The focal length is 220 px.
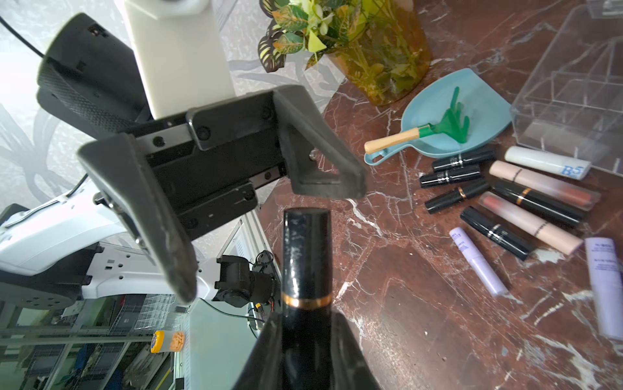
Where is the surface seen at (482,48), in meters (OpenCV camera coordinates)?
(0.297, -0.229, 0.365)

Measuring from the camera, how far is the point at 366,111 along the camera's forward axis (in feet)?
1.686

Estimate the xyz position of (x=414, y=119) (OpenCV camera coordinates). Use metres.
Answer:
(0.204, -0.133, 0.405)

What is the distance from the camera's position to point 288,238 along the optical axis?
0.081 metres

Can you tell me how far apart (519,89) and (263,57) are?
41.9cm

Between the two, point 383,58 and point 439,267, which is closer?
point 439,267

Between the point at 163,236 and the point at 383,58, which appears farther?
the point at 383,58

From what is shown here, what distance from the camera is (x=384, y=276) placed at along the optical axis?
0.354 meters

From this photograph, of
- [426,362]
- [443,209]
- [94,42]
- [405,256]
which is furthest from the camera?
[405,256]

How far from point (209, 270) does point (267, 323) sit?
1.250 ft

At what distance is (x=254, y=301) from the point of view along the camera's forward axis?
0.488m

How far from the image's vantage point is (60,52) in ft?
0.445

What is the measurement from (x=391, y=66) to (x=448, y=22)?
5.44 inches

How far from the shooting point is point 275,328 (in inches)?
3.18

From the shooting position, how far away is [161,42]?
108 mm

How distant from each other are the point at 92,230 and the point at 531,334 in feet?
1.566

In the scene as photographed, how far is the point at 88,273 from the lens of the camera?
321 millimetres

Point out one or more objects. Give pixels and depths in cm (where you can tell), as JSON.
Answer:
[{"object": "black lipstick", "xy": [305, 256], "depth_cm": 7.8}, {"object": "blue scoop", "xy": [489, 111], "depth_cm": 32.2}, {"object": "organizer", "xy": [573, 101]}, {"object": "green rake", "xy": [448, 126], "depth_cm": 35.0}]
